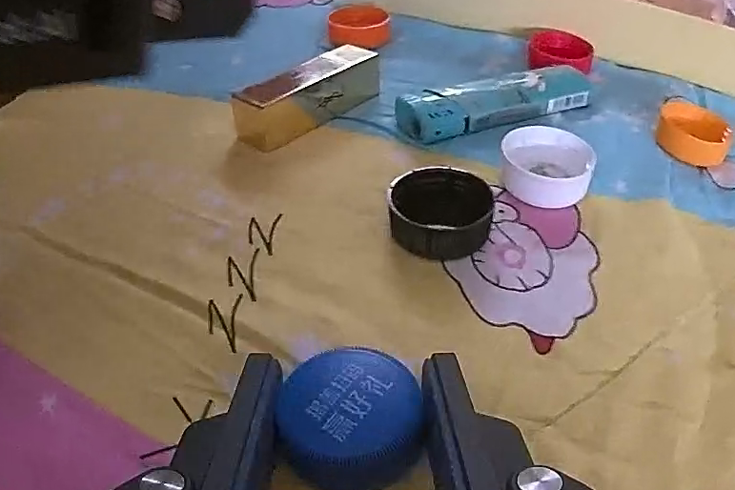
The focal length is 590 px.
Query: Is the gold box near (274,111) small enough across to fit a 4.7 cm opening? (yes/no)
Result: Yes
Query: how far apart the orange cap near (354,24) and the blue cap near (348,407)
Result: Around 21.8 cm
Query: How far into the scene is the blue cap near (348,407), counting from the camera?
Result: Around 10.5 cm
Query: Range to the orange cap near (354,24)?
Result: Around 27.9 cm
